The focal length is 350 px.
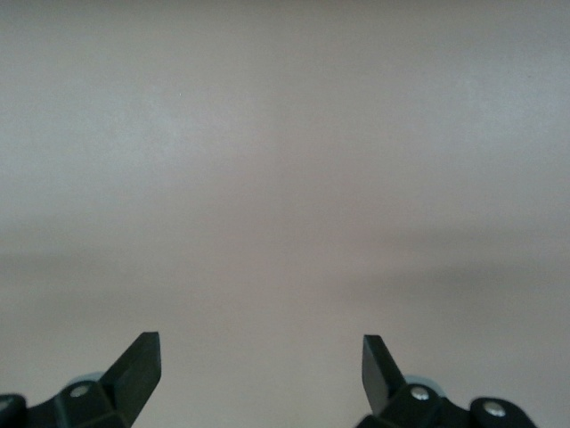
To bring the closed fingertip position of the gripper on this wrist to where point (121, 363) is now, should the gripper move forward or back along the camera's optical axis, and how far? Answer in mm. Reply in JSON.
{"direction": "back", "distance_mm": 41}

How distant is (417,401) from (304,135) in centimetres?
47.5

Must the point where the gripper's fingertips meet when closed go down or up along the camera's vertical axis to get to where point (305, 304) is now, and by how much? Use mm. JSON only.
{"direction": "down", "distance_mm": 90}

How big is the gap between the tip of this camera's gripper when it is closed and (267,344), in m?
0.461

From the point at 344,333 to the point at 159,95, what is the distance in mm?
491

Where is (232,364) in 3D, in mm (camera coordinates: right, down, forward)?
(-95, 261, 602)

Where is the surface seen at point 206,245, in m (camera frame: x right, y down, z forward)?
(-0.134, 0.050, 0.571)

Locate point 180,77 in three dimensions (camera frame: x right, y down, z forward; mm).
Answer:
(-166, -214, 531)

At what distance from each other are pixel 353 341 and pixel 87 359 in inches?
18.53

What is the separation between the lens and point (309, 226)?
0.561 meters

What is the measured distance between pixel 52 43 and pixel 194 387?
0.613m

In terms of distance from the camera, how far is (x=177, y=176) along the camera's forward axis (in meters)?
0.555

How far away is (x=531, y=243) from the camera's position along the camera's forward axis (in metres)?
0.554

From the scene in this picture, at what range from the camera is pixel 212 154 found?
1.799 ft

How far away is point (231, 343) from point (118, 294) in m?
0.211

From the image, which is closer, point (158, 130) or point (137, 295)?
point (158, 130)

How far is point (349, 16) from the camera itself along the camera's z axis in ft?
1.676

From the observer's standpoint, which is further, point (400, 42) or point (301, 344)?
point (301, 344)

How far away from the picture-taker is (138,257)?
0.578 meters

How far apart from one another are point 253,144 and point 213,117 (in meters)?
0.075

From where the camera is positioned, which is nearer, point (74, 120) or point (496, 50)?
point (496, 50)

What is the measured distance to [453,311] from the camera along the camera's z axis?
575 millimetres

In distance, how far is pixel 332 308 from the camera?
0.581 metres

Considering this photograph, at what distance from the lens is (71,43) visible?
52.8cm

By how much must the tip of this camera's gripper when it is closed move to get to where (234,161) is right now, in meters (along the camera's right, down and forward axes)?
(-0.073, -0.145, 0.385)
